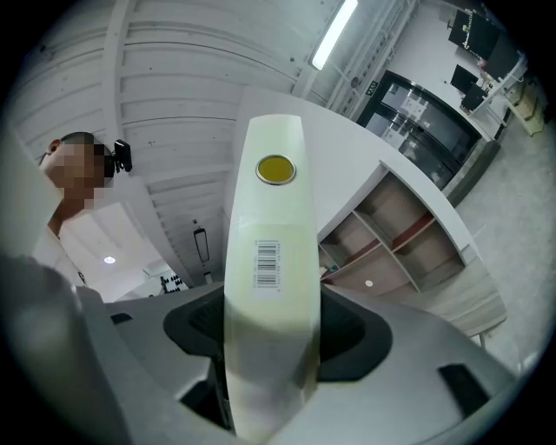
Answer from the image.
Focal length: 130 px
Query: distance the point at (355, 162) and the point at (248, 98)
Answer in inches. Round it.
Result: Approximately 51 inches.
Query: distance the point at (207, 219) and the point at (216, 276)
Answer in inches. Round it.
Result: Approximately 148 inches.
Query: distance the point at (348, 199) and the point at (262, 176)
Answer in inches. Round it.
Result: Approximately 30 inches.
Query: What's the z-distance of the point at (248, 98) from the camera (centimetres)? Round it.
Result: It's 108 centimetres away.
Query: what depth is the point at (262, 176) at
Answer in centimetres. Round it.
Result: 11 centimetres from the camera.
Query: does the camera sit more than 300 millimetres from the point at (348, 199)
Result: Yes.
